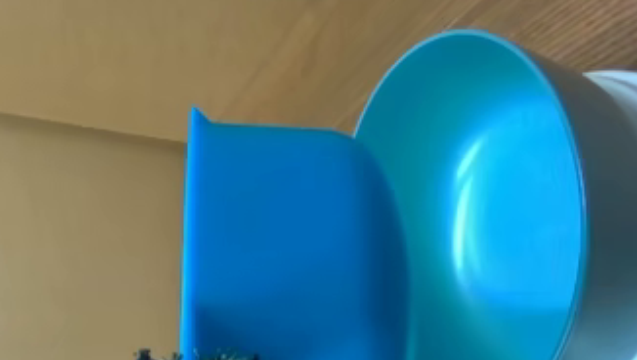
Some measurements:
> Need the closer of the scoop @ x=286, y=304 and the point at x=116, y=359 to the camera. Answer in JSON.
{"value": "scoop @ x=286, y=304"}
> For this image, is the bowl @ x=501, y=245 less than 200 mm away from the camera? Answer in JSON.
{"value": false}
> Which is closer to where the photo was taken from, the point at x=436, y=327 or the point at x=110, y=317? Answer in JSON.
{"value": "point at x=436, y=327"}
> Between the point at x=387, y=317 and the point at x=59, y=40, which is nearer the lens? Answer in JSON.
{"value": "point at x=387, y=317"}
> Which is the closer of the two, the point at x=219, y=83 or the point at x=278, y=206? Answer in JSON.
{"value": "point at x=278, y=206"}
